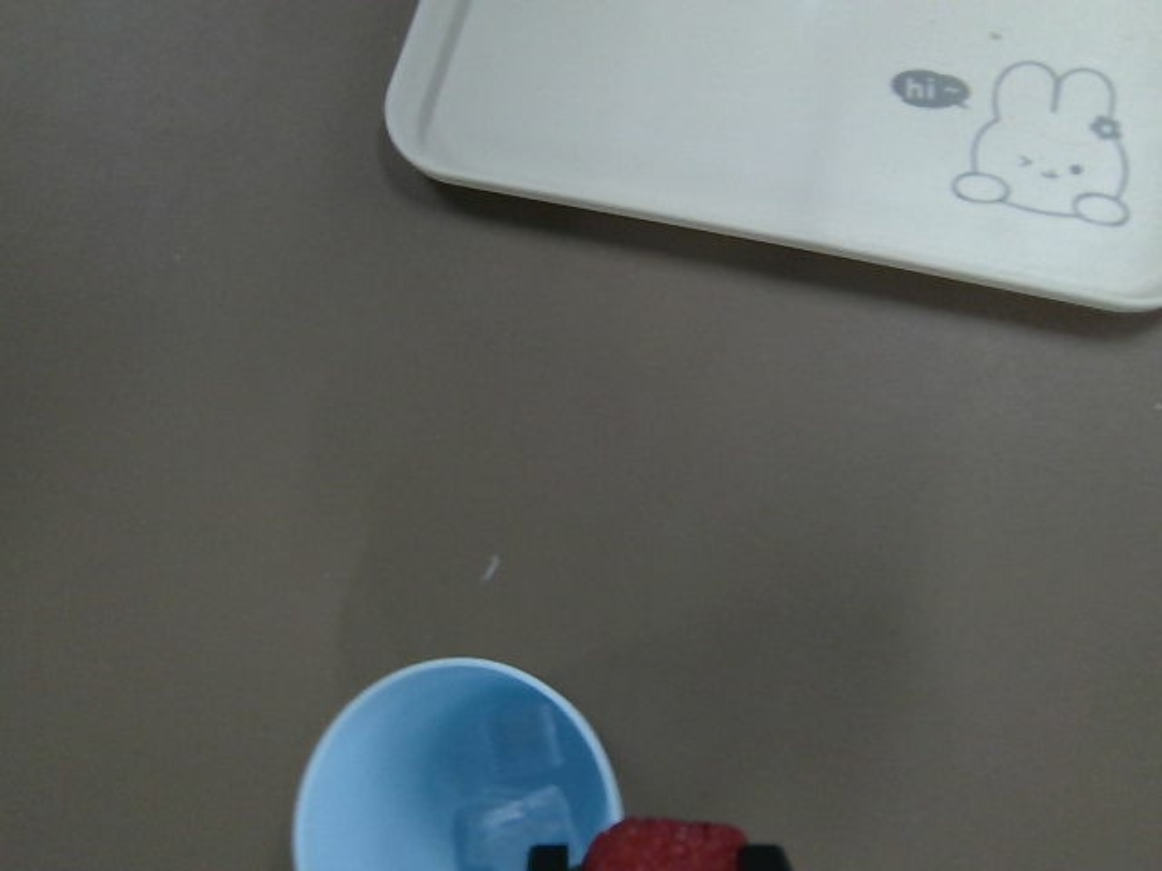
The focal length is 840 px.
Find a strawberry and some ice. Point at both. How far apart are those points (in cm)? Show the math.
Strawberry: pixel (640, 844), depth ~ 15.0 cm
Ice: pixel (498, 826), depth ~ 26.5 cm
Offset across the image ~ 6.3 cm
Depth offset = 26.5 - 15.0 = 11.5 cm
Distance = sqrt(offset across the image**2 + depth offset**2) = sqrt(6.3**2 + 11.5**2) = 13.1 cm
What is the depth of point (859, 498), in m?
0.284
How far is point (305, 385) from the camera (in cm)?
31.8
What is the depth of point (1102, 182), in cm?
30.0
